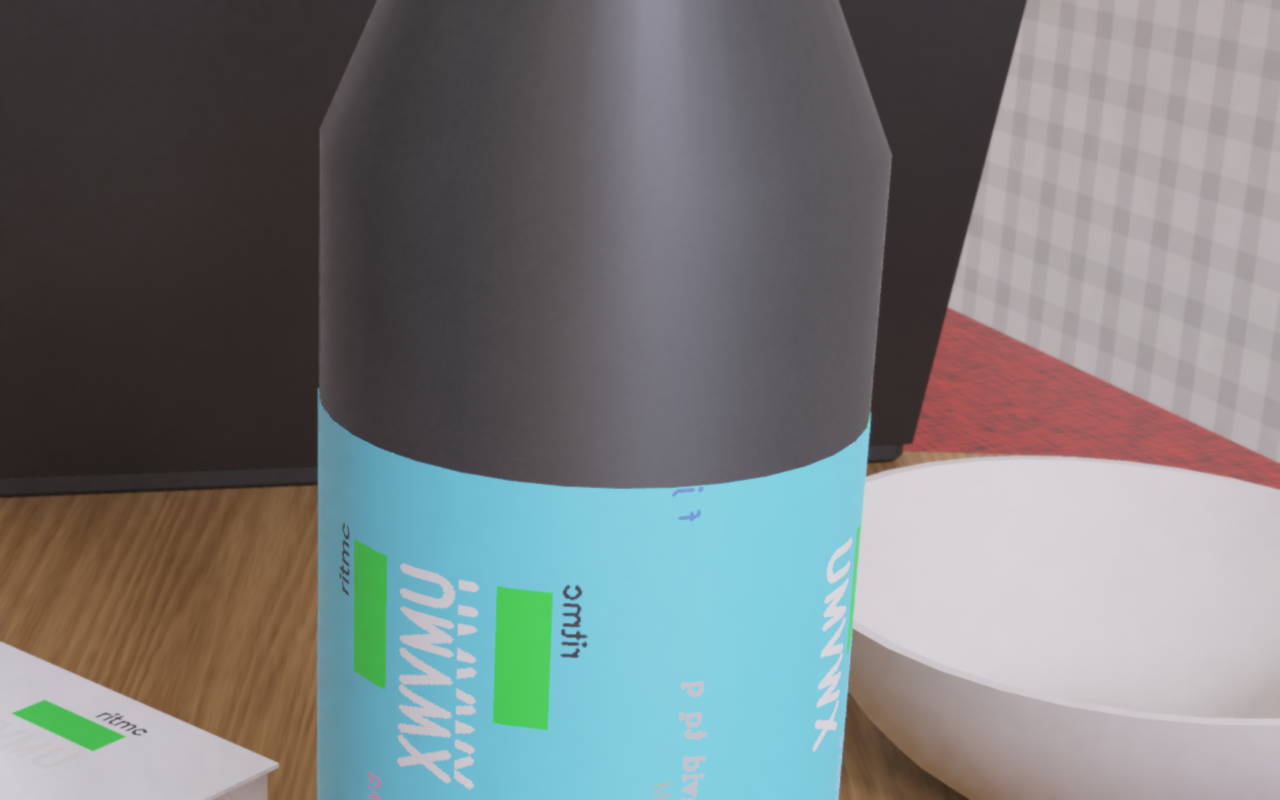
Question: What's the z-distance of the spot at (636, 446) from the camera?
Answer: About 26.1 cm

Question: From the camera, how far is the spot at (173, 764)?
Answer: About 47.1 cm

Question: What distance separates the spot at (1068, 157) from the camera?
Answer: About 105.7 cm

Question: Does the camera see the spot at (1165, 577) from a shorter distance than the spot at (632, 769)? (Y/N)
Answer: N

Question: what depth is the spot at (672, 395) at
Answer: About 26.0 cm

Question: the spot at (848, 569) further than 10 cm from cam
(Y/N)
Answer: Y

